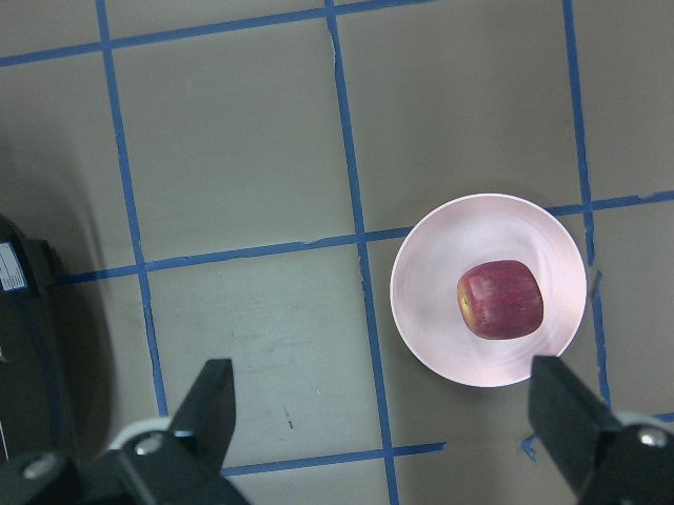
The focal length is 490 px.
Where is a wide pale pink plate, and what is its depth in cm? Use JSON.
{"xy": [476, 230], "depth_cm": 51.2}
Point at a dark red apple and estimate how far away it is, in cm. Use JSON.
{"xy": [499, 299], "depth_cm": 44.4}
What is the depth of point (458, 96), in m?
0.511
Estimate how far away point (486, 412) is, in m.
0.532
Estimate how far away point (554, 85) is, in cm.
50.8
